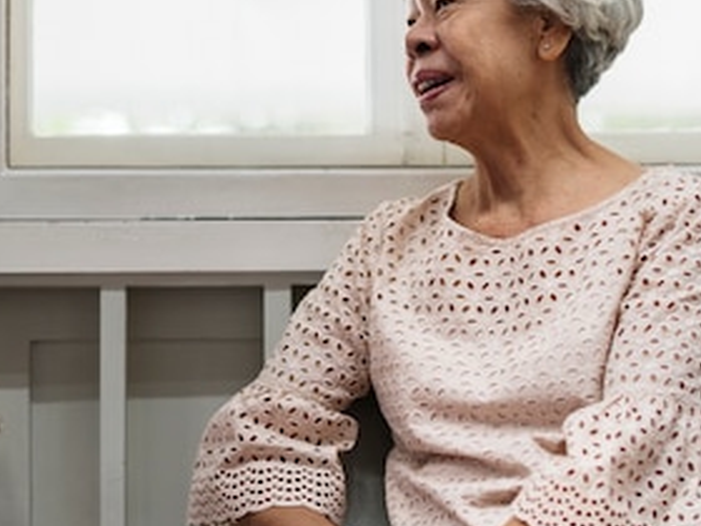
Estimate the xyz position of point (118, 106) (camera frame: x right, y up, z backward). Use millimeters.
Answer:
(-298, 201, -2321)

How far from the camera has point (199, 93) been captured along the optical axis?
2322 millimetres

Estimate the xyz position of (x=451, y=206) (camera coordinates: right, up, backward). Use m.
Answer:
(0.12, 0.07, -2.10)

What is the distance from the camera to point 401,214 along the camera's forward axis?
2.09 metres

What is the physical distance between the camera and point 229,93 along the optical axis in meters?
2.32

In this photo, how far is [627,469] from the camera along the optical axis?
1.75 metres

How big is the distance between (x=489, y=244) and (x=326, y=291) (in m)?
0.20

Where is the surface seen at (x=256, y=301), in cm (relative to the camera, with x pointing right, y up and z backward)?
(-12, -5, -229)

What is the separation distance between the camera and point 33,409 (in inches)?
90.3

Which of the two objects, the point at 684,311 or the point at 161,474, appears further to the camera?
the point at 161,474

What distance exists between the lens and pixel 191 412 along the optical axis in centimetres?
230

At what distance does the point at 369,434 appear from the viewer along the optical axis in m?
2.05

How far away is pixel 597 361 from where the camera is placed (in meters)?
1.86

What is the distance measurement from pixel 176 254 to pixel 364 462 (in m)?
0.38

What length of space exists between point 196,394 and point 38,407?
0.20 m

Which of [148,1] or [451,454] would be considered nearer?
[451,454]

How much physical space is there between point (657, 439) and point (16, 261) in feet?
2.84

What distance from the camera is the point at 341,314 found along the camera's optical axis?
6.67ft

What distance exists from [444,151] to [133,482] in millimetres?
582

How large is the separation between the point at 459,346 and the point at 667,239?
0.25 meters
